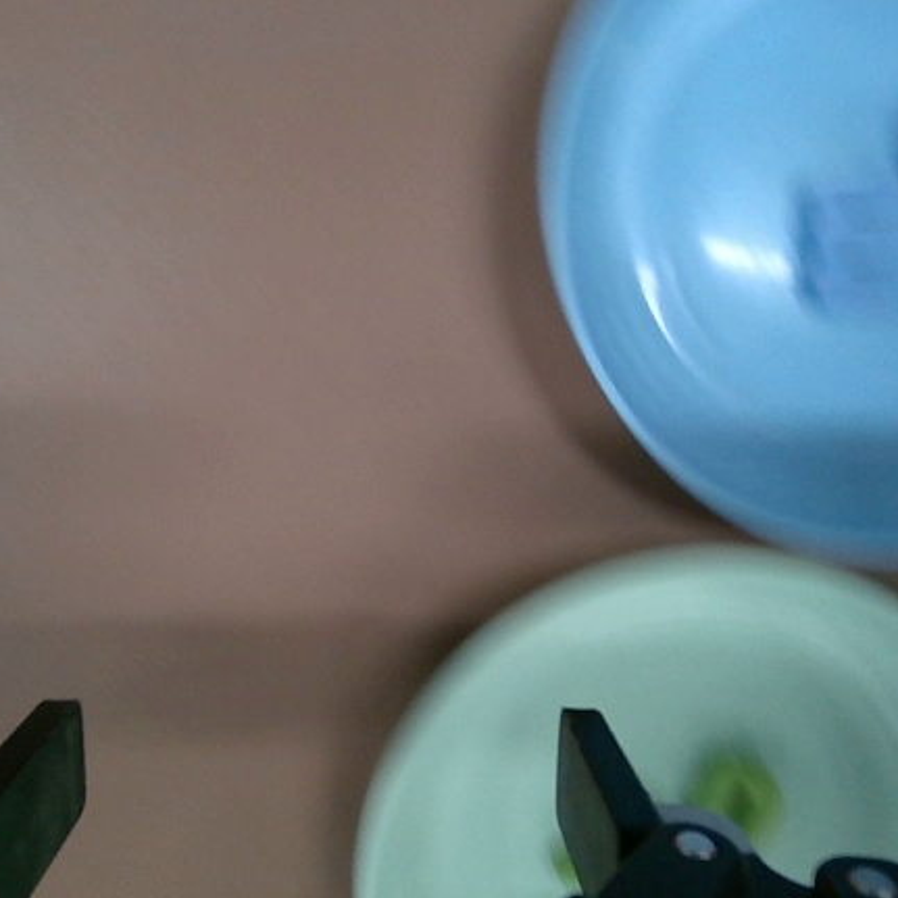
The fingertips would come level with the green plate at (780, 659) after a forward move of 3 inches.
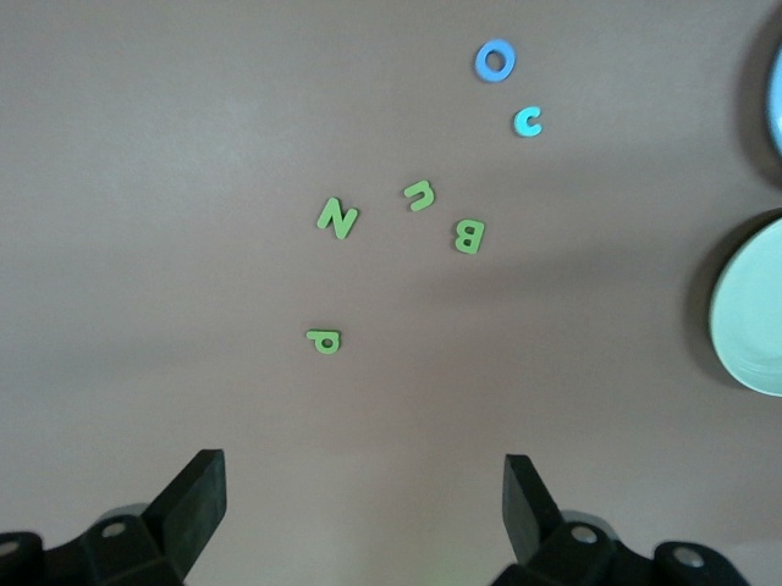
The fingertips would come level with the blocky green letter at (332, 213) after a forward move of 12 inches.
